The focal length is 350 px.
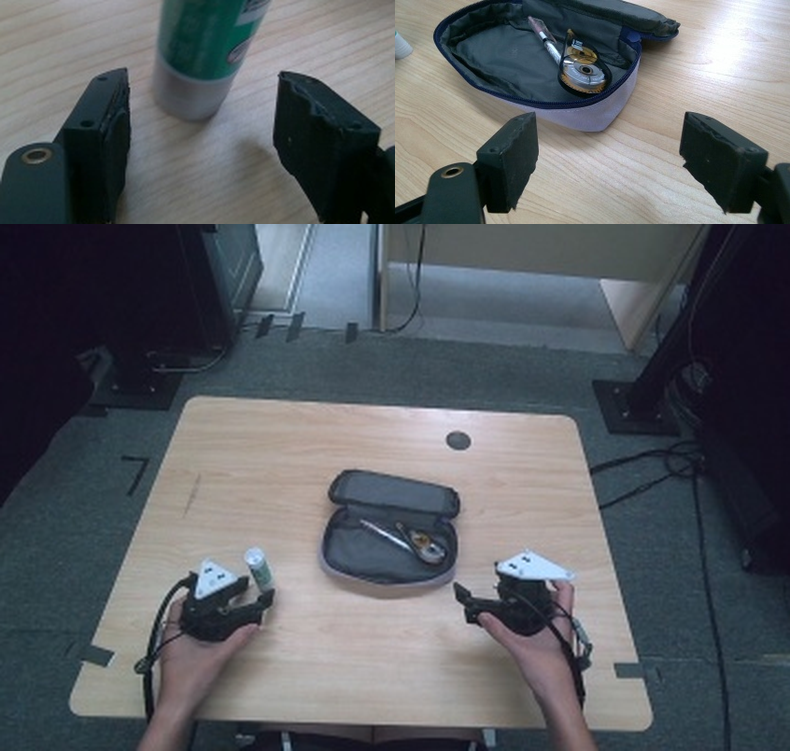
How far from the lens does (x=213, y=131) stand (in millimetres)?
114

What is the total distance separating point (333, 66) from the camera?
13.5cm

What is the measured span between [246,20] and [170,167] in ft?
0.171

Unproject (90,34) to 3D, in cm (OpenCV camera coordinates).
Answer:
(-3.9, -2.9, 12.3)

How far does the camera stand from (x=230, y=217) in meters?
0.103

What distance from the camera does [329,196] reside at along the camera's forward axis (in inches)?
3.00

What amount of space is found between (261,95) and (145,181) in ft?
0.165

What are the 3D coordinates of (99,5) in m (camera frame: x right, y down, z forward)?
(-0.039, -0.042, 0.130)

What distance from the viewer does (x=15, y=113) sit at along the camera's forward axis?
4.13 inches

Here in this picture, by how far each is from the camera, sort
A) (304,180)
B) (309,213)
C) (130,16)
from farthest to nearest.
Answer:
(130,16) > (309,213) > (304,180)

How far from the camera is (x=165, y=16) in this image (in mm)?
81

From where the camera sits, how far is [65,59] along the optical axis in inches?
4.59

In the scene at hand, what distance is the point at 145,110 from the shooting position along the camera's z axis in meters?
0.113

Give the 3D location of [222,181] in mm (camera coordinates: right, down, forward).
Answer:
(7, 21, 107)

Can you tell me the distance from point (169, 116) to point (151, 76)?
0.64 inches

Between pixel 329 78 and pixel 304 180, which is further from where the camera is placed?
pixel 329 78

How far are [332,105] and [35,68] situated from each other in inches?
3.65

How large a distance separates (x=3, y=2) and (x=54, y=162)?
9.2 cm

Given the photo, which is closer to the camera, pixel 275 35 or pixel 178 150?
pixel 178 150

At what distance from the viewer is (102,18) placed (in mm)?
127

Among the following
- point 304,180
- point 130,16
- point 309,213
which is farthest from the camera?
point 130,16

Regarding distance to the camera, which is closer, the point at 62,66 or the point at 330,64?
the point at 62,66

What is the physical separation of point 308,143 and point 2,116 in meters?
0.090
